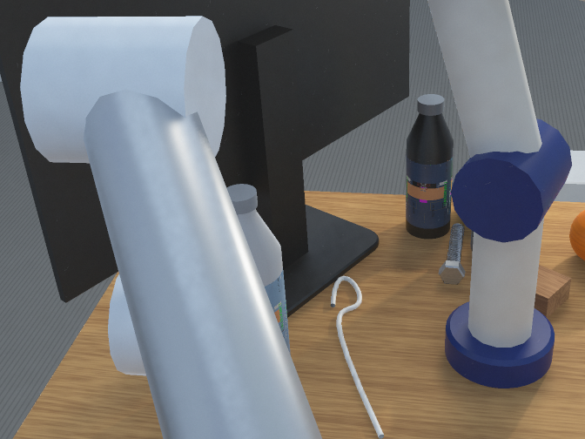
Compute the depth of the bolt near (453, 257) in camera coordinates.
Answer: Roughly 36.6 in.
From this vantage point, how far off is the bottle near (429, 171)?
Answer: Roughly 37.4 in.
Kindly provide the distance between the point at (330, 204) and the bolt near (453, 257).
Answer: Roughly 8.4 in.
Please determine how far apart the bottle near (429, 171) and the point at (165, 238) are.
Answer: Roughly 24.6 in.
